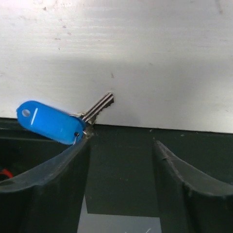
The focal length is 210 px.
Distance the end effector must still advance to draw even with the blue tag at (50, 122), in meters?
0.013 m
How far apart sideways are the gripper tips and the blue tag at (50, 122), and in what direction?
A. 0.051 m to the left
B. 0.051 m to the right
A
